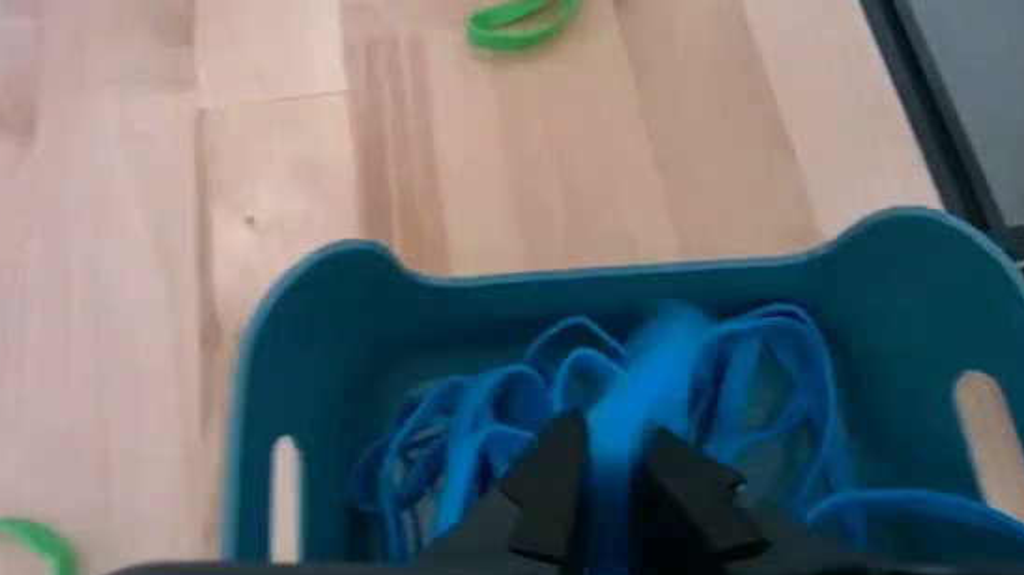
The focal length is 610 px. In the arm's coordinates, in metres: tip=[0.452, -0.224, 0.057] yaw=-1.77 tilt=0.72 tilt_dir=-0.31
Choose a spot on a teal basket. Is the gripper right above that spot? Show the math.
Teal basket: at (922, 305)
Going straight down, the gripper lands at: (561, 488)
Offset right in the picture ≈ 0.078 m
Offset up in the picture ≈ 0.035 m
Picture right, in the arm's axes = (cos(yaw), sin(yaw)) = (cos(-1.77), sin(-1.77)) = (-0.198, -0.980)
Picture up, in the arm's axes = (-sin(yaw), cos(yaw)) = (0.980, -0.198)
Move = offset right × picture right + offset up × picture up = 0.078 × (-0.198, -0.980) + 0.035 × (0.980, -0.198) = (0.019, -0.083) m
Target = tip + move = (0.452, -0.224) + (0.019, -0.083) = (0.471, -0.307) m
Length of the move = √(0.019² + (-0.083)²) = 0.085 m
Lined up (within 0.02 m)? 0.085 ≥ 0.02, so no
